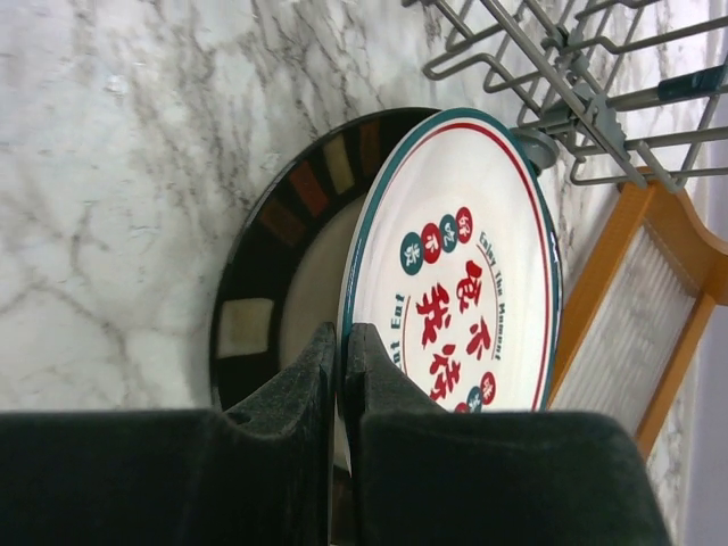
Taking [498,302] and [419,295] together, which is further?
[498,302]

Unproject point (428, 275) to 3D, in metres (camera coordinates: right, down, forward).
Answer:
(0.028, 0.000, 0.202)

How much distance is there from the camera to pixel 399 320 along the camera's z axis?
0.187 metres

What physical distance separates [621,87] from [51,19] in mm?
370

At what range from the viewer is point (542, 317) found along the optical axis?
0.264 m

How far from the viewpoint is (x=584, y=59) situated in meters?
0.252

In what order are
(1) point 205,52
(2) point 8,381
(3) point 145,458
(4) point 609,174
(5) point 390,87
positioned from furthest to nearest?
(4) point 609,174 → (5) point 390,87 → (1) point 205,52 → (2) point 8,381 → (3) point 145,458

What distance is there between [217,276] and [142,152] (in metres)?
0.061

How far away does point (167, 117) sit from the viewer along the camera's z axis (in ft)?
0.617

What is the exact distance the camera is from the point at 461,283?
0.223 m

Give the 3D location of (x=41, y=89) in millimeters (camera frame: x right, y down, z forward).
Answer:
(-121, -69, 165)

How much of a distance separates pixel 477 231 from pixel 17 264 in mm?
198

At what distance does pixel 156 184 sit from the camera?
0.189 metres

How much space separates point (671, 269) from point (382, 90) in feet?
1.114

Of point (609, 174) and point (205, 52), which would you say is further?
point (609, 174)

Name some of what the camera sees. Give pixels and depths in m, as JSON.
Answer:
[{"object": "dark plate", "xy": [256, 274], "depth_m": 0.176}]

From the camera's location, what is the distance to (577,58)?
0.817ft

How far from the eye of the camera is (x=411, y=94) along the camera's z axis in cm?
24.9
